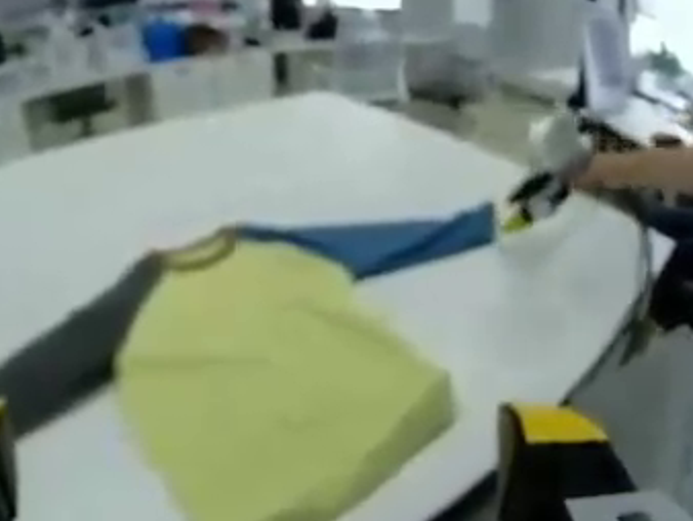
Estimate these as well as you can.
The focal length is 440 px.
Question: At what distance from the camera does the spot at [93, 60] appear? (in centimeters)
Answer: The spot at [93, 60] sits about 200.0 cm away.

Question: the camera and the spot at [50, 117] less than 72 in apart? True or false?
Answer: false

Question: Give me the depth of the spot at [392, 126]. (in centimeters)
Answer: 111.1 cm.

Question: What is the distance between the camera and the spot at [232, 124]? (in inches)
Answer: I'd say 43.8 in.

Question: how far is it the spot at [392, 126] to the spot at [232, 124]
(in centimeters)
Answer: It's about 43.1 cm.

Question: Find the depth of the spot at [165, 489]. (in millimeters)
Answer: About 304 mm.

